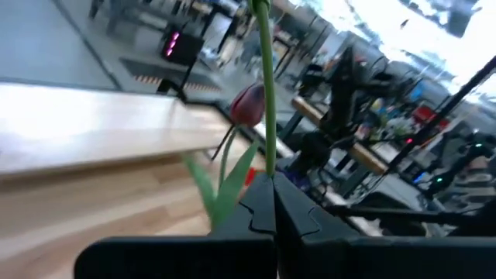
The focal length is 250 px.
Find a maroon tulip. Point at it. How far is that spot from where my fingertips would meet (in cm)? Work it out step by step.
Where the fingertips would meet: at (273, 185), depth ~ 11.0 cm
Maroon tulip: at (249, 101), depth ~ 23.9 cm
Forward = object depth - fingertip depth = 23.9 - 11.0 = 12.9 cm
Right of the fingertips ~ -1.1 cm
Down from the fingertips ~ -5.7 cm
Straight-line distance = sqrt(forward**2 + right**2 + down**2) = sqrt(12.9**2 + (-1.1)**2 + (-5.7)**2) = 14.1 cm
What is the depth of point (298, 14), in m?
4.641
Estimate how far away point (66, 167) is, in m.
0.344
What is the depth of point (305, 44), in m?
4.773
